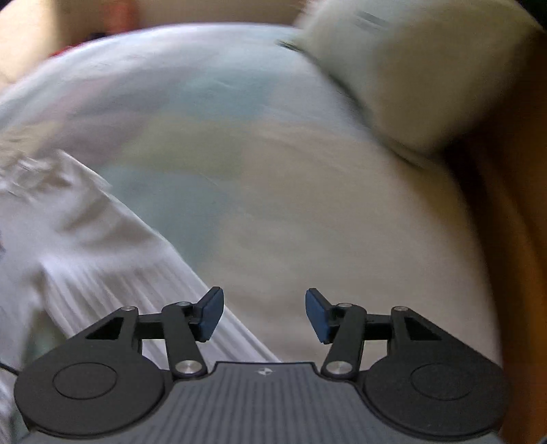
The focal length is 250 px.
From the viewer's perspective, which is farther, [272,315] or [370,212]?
[370,212]

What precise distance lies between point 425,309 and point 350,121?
30.0cm

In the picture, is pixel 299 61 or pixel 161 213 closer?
pixel 161 213

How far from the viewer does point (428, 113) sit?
249 millimetres

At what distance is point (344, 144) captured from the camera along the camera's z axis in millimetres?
323

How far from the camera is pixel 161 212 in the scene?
0.247m

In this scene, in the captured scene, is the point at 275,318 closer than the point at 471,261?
Yes

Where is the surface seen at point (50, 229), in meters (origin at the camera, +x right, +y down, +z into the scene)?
(-0.253, -0.007, 0.223)

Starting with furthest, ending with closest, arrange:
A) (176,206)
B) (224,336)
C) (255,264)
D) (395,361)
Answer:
(176,206) > (255,264) > (224,336) > (395,361)

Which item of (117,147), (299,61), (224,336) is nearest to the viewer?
(224,336)

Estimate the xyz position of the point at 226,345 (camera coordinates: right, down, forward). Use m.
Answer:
(-0.028, 0.082, 0.176)

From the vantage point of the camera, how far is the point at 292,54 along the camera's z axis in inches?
22.41

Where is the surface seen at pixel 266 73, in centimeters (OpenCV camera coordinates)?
(0.3, -33.8, 46.2)

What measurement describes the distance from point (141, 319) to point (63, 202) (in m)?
0.272

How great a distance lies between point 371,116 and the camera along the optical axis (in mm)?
327

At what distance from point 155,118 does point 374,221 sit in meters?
0.346

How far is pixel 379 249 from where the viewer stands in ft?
0.764

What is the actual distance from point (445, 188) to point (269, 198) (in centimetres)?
25.8

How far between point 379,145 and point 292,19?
1.933 m

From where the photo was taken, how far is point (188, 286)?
20.4cm

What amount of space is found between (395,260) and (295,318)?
4.62 inches

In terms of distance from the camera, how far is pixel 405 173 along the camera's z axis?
301 millimetres

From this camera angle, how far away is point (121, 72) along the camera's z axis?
1.641 ft
